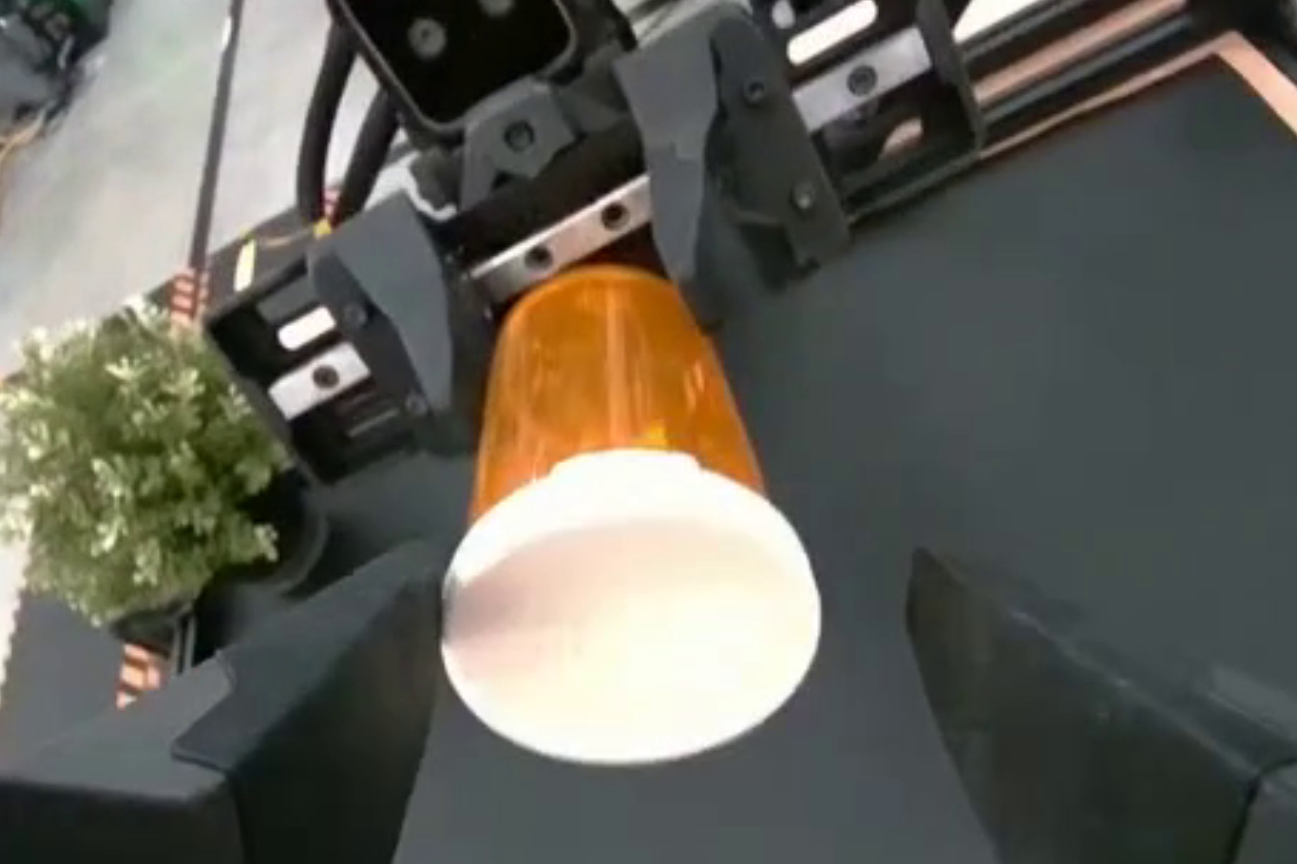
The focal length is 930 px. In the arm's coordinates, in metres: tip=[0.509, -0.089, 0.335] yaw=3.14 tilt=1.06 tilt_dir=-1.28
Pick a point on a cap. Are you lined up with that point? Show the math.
Cap: at (634, 617)
Spot straight below the gripper: (675, 599)
Error right in the picture ≈ -0.005 m
Error up in the picture ≈ -0.003 m
Picture right, in the arm's axes = (cos(yaw), sin(yaw)) = (cos(3.14), sin(3.14)) = (-1.000, 0.002)
Picture up, in the arm's axes = (-sin(yaw), cos(yaw)) = (-0.002, -1.000)
Move = error right × picture right + error up × picture up = -0.005 × (-1.000, 0.002) + (-0.003) × (-0.002, -1.000) = (0.005, 0.003) m
Goal = tip + move = (0.509, -0.089) + (0.005, 0.003) = (0.514, -0.086) m
Length of the move = √(0.005² + 0.003²) = 0.006 m
Lined up (within 0.02 m)? 0.006 < 0.02, so yes
